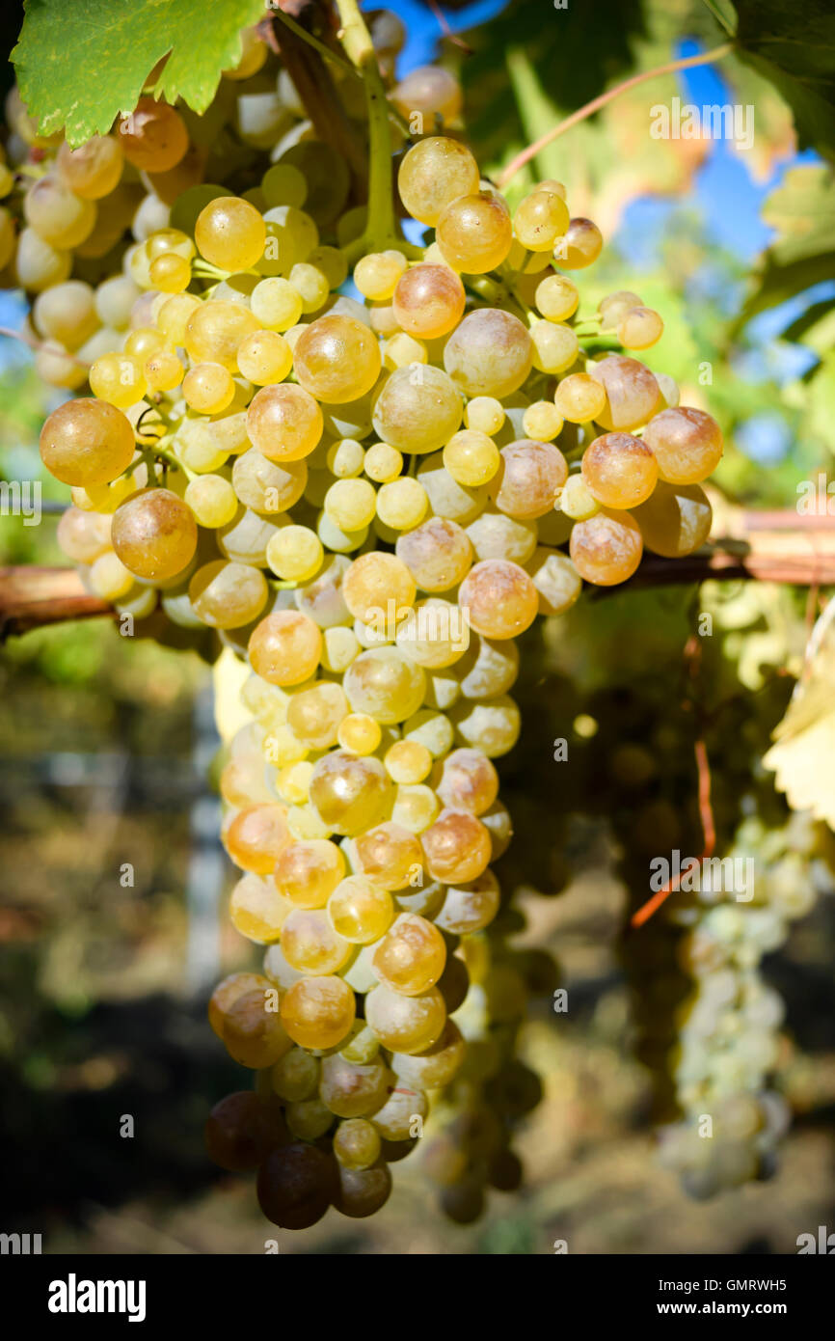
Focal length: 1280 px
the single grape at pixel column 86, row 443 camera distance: 211 mm
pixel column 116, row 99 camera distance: 222 mm
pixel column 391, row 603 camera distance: 224 mm
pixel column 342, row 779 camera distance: 223 mm
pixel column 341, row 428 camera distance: 226 mm
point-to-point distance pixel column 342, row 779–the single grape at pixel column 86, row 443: 71 mm
